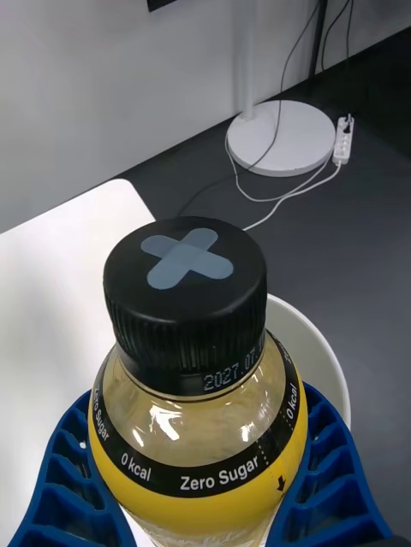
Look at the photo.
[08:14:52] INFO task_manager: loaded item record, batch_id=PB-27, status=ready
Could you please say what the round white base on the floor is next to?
A white power strip
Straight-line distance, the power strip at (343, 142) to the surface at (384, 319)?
97 centimetres
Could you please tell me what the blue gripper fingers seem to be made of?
They seem to be made of plastic or a rubbery material.
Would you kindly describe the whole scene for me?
A bottle with a black cap and a yellow and black label is in front of the camera, between blue ribbed gripper fingers. Behind it are a white surface on the left and a dark floor on the right. Further back, a white pole on a round base, a power strip and some cables can be seen near a pale wall.
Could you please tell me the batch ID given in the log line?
The batch ID is PB-27.
